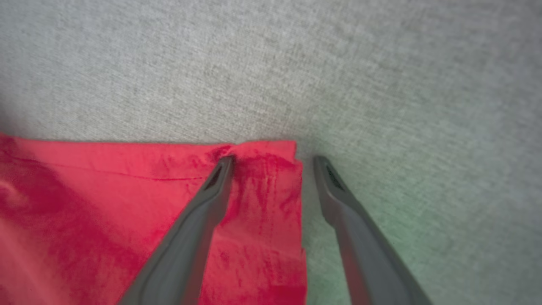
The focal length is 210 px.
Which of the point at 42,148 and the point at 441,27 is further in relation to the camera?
the point at 42,148

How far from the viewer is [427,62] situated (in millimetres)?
70

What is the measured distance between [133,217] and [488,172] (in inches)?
7.00

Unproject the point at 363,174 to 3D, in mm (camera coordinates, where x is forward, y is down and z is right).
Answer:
(83, 10, 38)

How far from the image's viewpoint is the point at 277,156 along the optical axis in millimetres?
88

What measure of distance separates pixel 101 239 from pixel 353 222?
0.527 feet

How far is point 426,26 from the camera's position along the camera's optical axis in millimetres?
67

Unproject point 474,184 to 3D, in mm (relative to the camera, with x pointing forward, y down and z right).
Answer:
(76, 13, 79)

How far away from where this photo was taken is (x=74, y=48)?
0.097m

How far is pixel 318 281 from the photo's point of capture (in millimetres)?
103

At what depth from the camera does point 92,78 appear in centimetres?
9.9

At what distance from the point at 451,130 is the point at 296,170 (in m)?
0.059

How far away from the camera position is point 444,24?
0.217 feet

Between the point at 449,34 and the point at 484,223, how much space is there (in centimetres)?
7.6

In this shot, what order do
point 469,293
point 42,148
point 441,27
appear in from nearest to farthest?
point 441,27 < point 469,293 < point 42,148

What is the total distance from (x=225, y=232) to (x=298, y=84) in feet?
0.268

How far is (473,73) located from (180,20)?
112mm

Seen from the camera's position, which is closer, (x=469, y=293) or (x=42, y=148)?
(x=469, y=293)

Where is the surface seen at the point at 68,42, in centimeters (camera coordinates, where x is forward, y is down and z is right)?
(9.7, -5.3, -10.1)

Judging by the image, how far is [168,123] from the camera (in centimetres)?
9.6

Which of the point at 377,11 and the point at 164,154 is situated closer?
the point at 377,11

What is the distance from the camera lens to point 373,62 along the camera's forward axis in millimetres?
73

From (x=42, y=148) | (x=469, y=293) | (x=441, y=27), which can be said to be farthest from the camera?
(x=42, y=148)
